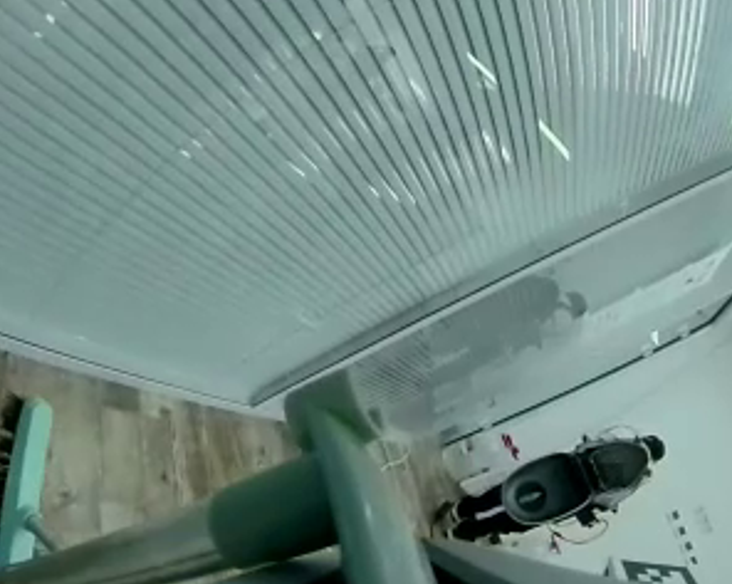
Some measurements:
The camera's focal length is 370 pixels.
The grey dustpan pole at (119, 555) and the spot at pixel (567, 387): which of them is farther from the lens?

The spot at pixel (567, 387).

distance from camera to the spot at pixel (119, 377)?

72.6cm.

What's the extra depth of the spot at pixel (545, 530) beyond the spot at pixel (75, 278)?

168.7cm.

